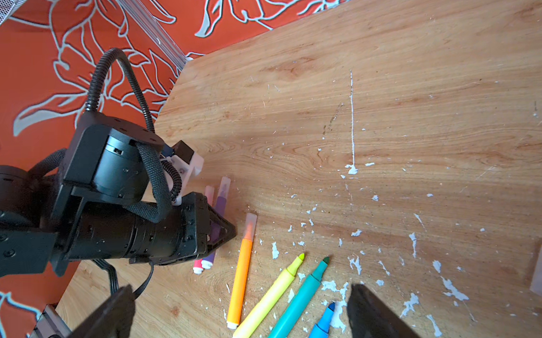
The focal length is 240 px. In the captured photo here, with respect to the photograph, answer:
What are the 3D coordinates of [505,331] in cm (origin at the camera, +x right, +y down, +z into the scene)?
(17.6, 11.5, 21.1)

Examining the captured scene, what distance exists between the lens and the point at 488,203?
253 mm

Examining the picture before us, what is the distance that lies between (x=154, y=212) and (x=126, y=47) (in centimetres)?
65.0

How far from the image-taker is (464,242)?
0.246m

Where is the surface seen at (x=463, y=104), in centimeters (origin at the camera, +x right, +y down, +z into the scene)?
(21.9, -7.0, 30.6)

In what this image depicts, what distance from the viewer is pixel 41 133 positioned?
0.480m

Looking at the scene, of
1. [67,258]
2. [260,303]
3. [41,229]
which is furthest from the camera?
[260,303]

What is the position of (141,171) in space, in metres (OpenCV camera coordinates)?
(-0.111, 0.002, 0.194)

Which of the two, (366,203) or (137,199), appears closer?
(137,199)

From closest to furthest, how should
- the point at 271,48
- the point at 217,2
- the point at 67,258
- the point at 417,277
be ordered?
1. the point at 67,258
2. the point at 417,277
3. the point at 271,48
4. the point at 217,2

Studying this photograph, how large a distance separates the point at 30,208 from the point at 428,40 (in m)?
0.497

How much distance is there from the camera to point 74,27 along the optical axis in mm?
532

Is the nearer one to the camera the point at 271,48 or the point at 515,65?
the point at 515,65

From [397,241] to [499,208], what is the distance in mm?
87

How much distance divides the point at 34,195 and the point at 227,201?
0.843 ft

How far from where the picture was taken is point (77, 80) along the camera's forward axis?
54.0cm

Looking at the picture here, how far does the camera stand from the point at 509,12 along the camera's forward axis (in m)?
0.335

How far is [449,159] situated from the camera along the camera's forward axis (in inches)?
11.22

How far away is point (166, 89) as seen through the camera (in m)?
0.764

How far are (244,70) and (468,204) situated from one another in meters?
0.480

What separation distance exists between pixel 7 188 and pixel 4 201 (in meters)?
0.010

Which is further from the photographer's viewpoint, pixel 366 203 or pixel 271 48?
pixel 271 48

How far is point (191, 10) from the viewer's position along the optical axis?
637 millimetres
